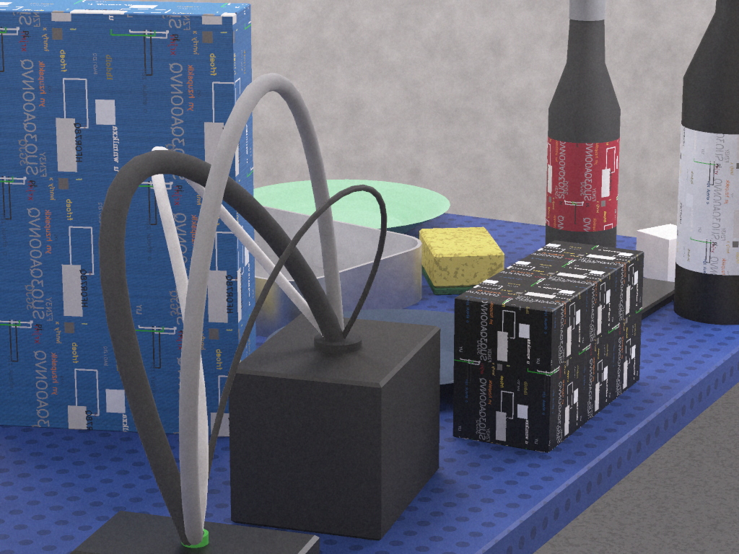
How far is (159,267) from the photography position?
4.275 ft

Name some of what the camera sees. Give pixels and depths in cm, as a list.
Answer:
- bottle [584,138]: 167.4 cm
- sponge [459,258]: 164.7 cm

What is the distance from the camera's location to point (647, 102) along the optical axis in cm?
461.0

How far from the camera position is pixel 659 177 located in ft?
15.278

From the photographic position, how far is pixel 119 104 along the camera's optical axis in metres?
1.278

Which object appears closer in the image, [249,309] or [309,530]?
[309,530]

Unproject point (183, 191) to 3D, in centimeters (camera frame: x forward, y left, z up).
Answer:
(128.7, 11.8, 5.4)

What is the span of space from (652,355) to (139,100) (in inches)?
17.67

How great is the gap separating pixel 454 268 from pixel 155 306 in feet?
1.303

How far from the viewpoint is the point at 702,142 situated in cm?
154.5

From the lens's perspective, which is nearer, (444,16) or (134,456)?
(134,456)

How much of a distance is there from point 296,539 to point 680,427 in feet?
1.588

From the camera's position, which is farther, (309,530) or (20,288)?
(20,288)

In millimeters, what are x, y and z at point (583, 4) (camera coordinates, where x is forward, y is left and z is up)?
(1660, -175, 222)

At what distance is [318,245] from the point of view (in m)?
1.724

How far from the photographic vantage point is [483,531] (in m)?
1.174

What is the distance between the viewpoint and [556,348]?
128.7 centimetres

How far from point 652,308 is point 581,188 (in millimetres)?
139
